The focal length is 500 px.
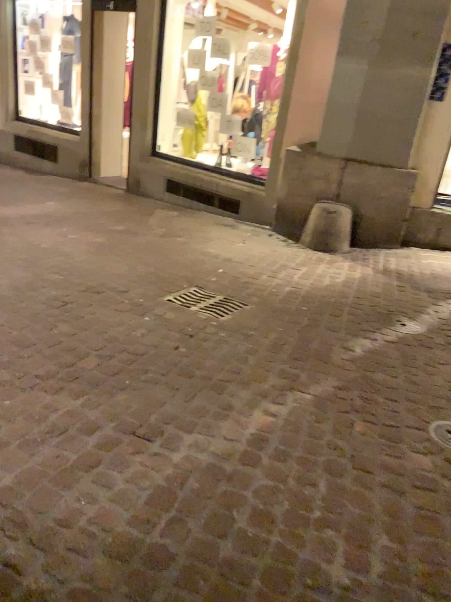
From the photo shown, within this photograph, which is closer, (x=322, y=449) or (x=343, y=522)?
(x=343, y=522)

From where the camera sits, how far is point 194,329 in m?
2.90

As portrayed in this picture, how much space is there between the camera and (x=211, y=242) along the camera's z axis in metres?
4.64

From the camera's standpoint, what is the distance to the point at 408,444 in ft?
6.71

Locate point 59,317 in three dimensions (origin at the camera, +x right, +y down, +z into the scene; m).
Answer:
(-0.95, 0.13, 2.87)

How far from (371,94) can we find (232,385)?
10.4 feet

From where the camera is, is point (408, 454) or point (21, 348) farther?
point (21, 348)

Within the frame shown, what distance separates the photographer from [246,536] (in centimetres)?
153

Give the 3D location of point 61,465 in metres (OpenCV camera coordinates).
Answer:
(-0.57, 0.60, 1.75)

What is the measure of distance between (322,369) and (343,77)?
3026mm

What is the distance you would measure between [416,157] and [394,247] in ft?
2.68

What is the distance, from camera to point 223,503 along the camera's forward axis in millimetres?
1650

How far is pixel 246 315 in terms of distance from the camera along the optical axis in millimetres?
3145

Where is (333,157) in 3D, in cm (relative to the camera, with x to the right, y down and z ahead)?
(101, -126, 463)

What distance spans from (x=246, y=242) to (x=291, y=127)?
1.26 metres

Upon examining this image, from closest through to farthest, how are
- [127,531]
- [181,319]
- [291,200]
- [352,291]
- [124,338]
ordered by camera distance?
[127,531] → [124,338] → [181,319] → [352,291] → [291,200]

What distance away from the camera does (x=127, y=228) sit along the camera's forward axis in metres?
4.87

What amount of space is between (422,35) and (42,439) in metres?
4.14

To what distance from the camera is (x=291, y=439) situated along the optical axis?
79.1 inches

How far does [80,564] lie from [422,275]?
11.4 ft

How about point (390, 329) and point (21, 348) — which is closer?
point (21, 348)

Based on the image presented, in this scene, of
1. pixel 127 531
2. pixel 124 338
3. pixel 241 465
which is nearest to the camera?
pixel 127 531

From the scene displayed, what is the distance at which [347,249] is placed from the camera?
15.0 feet
